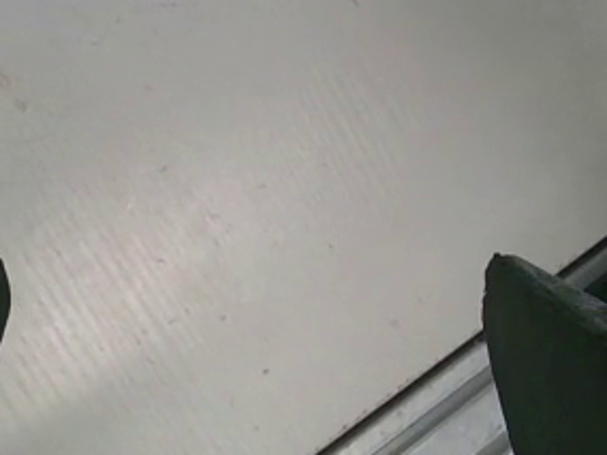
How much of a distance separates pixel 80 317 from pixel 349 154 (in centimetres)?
14.4

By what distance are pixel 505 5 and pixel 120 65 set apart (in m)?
0.212

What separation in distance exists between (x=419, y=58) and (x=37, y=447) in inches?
9.94

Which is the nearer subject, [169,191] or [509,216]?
[169,191]

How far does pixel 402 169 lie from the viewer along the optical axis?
404mm

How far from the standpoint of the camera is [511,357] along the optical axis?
140 mm

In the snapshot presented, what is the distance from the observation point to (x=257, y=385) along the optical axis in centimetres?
35.9

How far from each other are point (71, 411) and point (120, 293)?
5.0cm

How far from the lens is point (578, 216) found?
1.451 ft

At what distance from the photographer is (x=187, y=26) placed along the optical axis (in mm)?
371

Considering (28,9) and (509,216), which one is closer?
(28,9)

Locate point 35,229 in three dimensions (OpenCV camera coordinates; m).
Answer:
(-0.108, 0.001, 0.330)

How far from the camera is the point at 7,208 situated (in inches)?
12.88

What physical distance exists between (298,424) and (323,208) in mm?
95

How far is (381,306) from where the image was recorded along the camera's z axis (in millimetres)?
388

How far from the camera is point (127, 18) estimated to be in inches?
14.17

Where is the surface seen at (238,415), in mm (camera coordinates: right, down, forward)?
(-28, 78, 353)

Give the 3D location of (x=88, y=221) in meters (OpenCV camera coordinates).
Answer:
(-0.089, -0.003, 0.340)

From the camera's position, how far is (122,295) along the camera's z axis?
1.119ft

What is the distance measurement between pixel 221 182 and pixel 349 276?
0.237 ft
